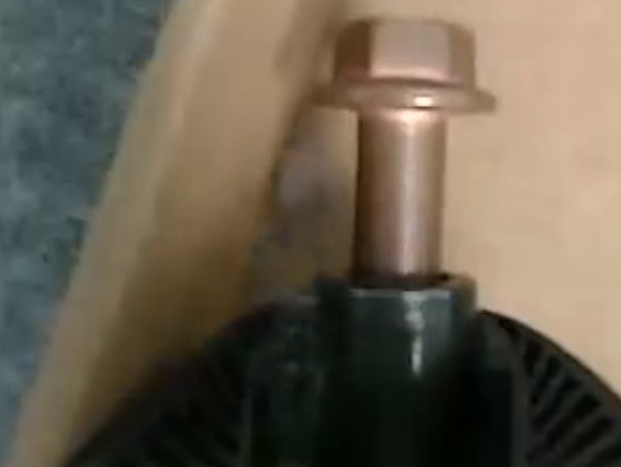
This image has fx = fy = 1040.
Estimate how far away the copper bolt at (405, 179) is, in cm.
11.7
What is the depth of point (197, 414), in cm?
10.1
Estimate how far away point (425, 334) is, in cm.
11.2
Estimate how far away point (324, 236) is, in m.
0.158
